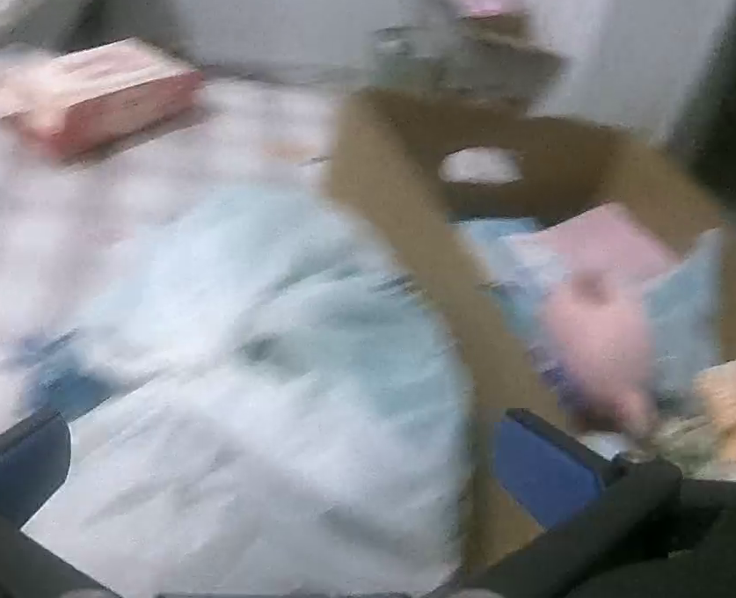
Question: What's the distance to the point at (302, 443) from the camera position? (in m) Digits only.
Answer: 0.229

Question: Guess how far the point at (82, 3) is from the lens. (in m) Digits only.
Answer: 1.364

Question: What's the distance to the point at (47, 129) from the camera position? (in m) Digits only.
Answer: 0.484

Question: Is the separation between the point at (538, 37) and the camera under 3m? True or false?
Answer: True.

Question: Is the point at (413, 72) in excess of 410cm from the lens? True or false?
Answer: False.

